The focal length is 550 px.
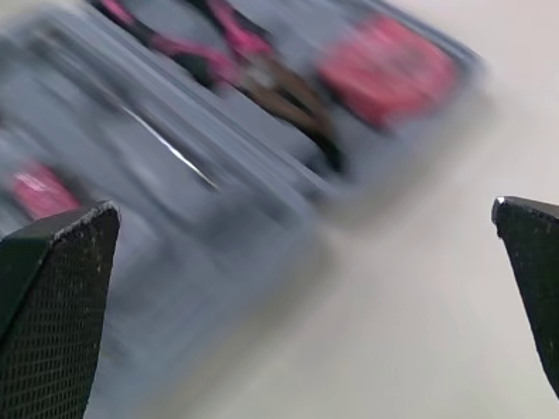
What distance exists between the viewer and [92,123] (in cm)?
25.7

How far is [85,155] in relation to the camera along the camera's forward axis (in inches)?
9.68

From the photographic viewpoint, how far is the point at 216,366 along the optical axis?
202mm

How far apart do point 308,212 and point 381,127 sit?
0.061m

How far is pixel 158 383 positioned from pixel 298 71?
16.3 cm

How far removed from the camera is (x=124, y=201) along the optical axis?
0.233 meters

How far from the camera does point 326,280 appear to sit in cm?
22.3

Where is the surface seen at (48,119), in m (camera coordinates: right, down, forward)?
(-0.110, -0.043, 0.258)

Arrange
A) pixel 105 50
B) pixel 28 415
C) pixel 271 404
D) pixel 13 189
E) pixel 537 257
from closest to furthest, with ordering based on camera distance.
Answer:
pixel 28 415, pixel 537 257, pixel 271 404, pixel 13 189, pixel 105 50

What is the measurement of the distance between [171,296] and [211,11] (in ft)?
0.546

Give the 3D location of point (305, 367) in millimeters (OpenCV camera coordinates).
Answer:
(9, 57, 205)

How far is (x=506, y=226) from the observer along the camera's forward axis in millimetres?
100

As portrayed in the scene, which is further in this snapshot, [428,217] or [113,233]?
[428,217]

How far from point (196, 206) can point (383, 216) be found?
0.079m

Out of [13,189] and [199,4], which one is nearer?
[13,189]

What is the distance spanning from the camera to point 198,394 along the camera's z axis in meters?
0.197

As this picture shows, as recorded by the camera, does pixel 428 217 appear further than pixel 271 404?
Yes

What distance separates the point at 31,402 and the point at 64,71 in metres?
0.244

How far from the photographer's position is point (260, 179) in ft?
0.770

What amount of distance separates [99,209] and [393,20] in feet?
0.783

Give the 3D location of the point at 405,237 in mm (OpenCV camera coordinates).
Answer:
(52, 11, 235)

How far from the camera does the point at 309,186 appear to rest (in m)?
0.234

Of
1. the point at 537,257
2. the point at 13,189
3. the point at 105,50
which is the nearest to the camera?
the point at 537,257
